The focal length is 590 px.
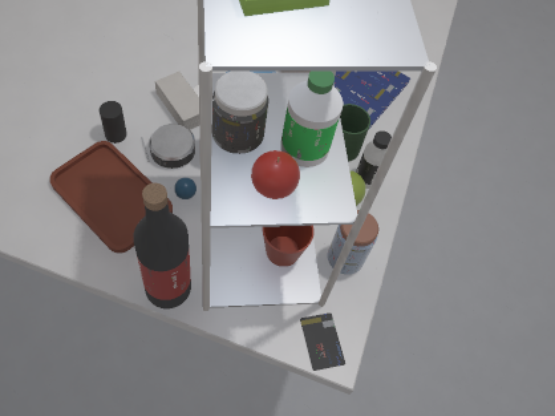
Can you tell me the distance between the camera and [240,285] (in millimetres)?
985

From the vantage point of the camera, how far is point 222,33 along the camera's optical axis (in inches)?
19.54

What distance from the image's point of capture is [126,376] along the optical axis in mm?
1674

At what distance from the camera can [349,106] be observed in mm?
1097

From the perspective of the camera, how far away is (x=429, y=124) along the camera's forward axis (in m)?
2.246

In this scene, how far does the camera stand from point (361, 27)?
0.517m

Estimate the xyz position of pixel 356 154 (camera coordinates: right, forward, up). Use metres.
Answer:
(0.151, 1.131, 0.102)

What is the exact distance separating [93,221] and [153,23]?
503 mm

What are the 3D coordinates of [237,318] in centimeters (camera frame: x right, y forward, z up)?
(-6.6, 96.2, -17.8)

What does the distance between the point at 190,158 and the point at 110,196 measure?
16.0cm

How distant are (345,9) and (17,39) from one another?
93.6 cm

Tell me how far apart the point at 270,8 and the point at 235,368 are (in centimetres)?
137.1

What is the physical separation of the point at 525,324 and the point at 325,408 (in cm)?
69.1

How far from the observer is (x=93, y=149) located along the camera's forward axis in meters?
1.080

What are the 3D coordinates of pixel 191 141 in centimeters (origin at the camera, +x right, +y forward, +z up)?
(-15.9, 108.3, 12.3)

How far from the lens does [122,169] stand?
1075 millimetres

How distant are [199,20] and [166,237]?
0.286 m

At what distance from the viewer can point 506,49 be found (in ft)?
8.172
